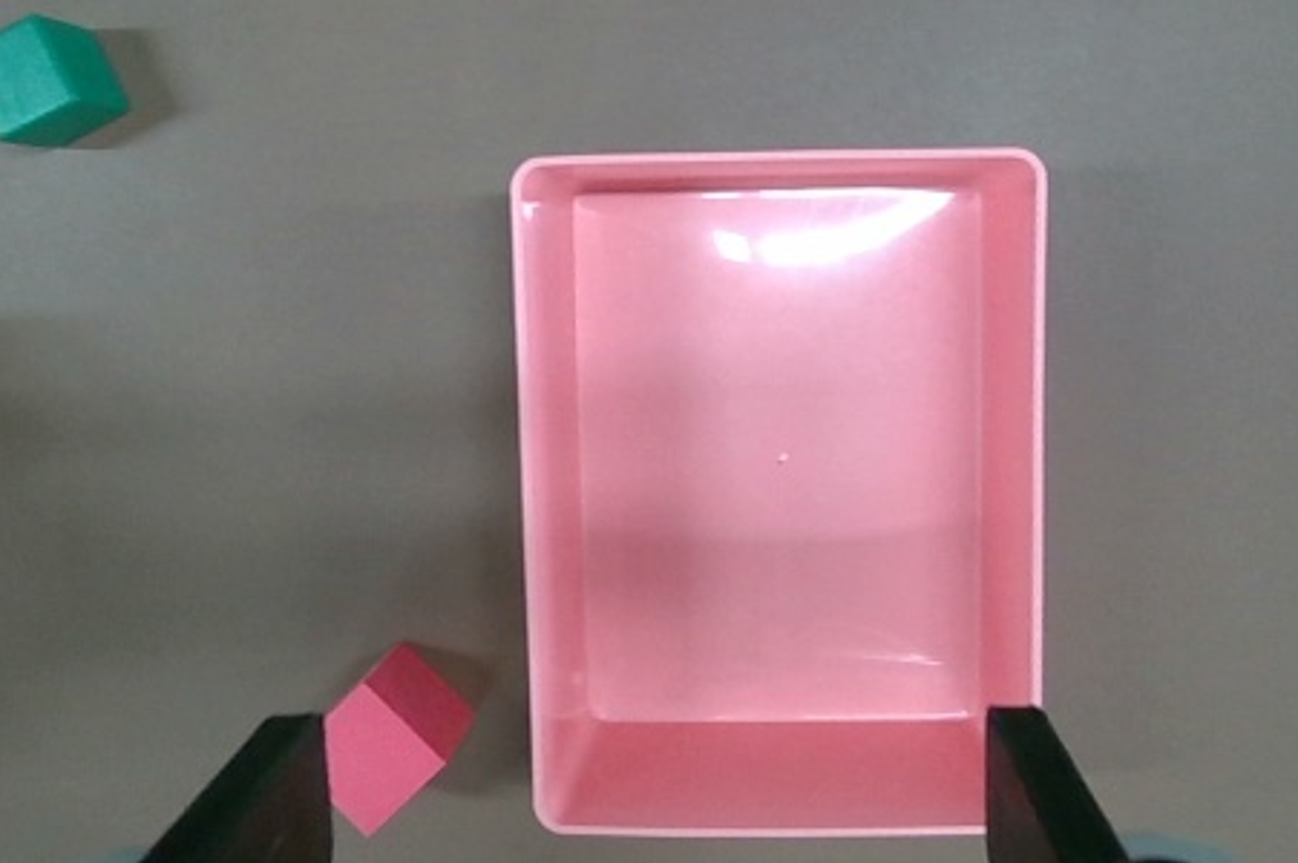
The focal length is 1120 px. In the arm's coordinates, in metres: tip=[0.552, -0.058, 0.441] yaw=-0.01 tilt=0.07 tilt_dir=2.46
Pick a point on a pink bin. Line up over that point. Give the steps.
Pink bin: pixel (784, 493)
Going straight down, the gripper lands at: (751, 376)
Gap right in the picture ≈ 0.018 m
Gap up in the picture ≈ -0.064 m
Picture right, in the arm's axes = (cos(yaw), sin(yaw)) = (cos(-0.01), sin(-0.01)) = (1.000, -0.010)
Picture up, in the arm's axes = (-sin(yaw), cos(yaw)) = (0.010, 1.000)
Move = gap right × picture right + gap up × picture up = 0.018 × (1.000, -0.010) + (-0.064) × (0.010, 1.000) = (0.017, -0.064) m
New position = tip + move = (0.552, -0.058) + (0.017, -0.064) = (0.569, -0.122) m
Distance to move = √(0.017² + (-0.064)²) = 0.066 m
Lined up to begin with (within 0.02 m)? 0.066 ≥ 0.02, so no
